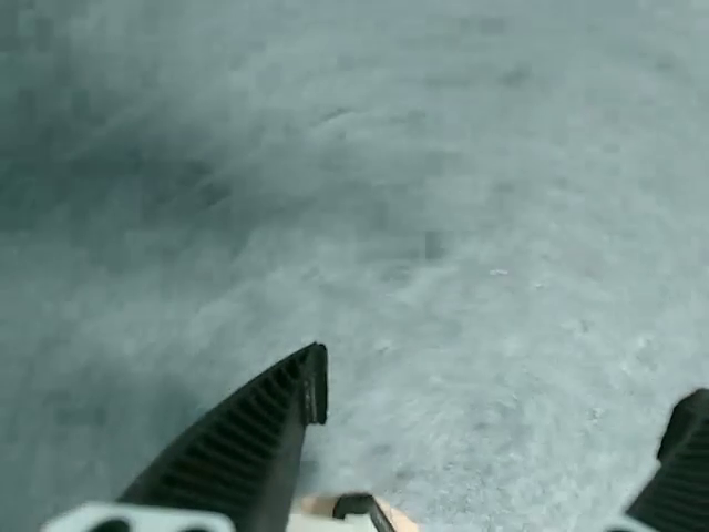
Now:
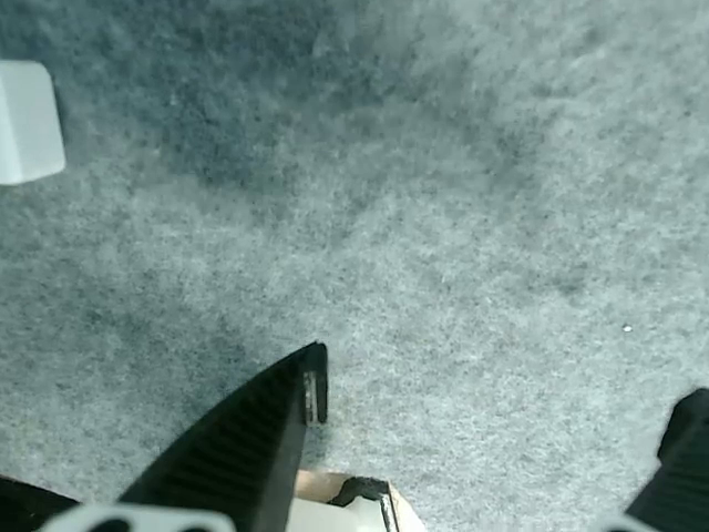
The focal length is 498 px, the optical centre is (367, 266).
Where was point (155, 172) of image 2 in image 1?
[73, 282]
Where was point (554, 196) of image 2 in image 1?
[380, 187]
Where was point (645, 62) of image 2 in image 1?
[392, 67]
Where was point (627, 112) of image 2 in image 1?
[399, 106]
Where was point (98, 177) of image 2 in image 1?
[33, 303]
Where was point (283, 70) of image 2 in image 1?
[139, 172]
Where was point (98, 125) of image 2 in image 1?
[22, 263]
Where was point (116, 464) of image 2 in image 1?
out of view
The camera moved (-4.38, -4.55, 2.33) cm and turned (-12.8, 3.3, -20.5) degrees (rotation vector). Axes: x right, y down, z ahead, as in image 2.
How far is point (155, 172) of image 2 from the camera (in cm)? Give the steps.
Match in image 1: (73, 282)
Lens distortion: small
Without the rotation = (73, 282) rotated by (12.8, -3.3, 20.5) degrees = (54, 51)
Parallax in y = 51 - 172 = -121 px
Pixels from centre = 51 - 266 = -215 px
Depth = (focal length · move down - pixels from centre · move ahead) / parallax = (498 · (-4.55) - (-215) · 2.33) / (-121) = (-2265.9 - (-500.95)) / (-121) = -1764.95 / (-121) = 14.6 cm
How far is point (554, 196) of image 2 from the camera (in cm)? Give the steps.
Match in image 1: (380, 187)
Lens distortion: small
Without the rotation = (380, 187) rotated by (12.8, -3.3, 20.5) degrees = (401, 75)
Parallax in x = 401 - 554 = -153 px
Pixels from centre = 401 - 367 = 34 px
Depth = (focal length · move right - pixels from centre · move ahead) / parallax = (498 · (-4.38) - 34 · 2.33) / (-153) = (-2181.24 - 79.22) / (-153) = -2260.46 / (-153) = 14.8 cm
